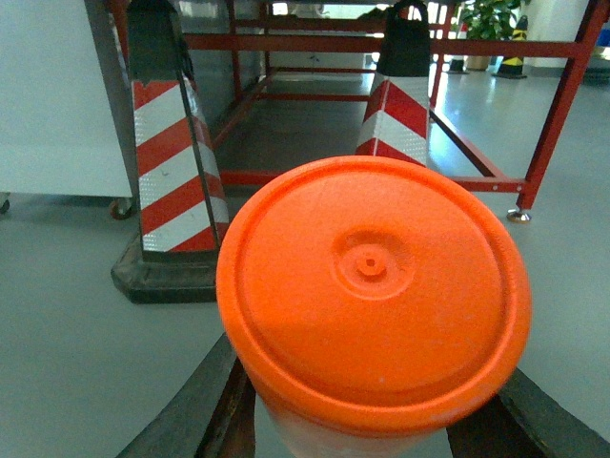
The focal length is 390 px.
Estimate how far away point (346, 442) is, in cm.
6.6
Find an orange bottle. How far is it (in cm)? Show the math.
Position in the image: (372, 297)
Opposite edges: (307, 164), (441, 427)
Size in pixels = sqrt((441 - 307)**2 + (427 - 164)**2) = 295 px
True size ~ 4.8 cm
Distance = focal length * true size / size in pixels = 390 * 4.8 / 295 = 6.3 cm
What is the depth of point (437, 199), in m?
0.066
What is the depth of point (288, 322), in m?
0.062
